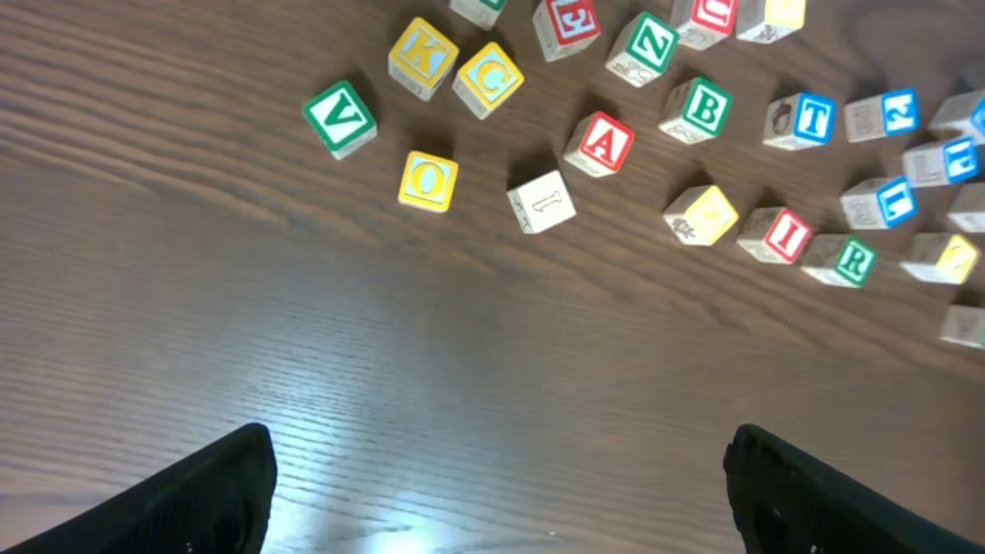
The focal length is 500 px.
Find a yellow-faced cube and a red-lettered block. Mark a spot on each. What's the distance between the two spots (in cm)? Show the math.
Yellow-faced cube: at (428, 171), depth ≈ 29.1 cm
Red-lettered block: at (601, 145), depth ≈ 31.1 cm
Gap across the image ≈ 10.6 cm
Depth gap = 31.1 − 29.1 = 2.0 cm
Distance = √(gap across the image² + depth gap²) = √(10.6² + 2.0²) = 10.8 cm
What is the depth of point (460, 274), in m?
0.330
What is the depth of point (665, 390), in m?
0.370
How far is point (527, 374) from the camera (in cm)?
34.6
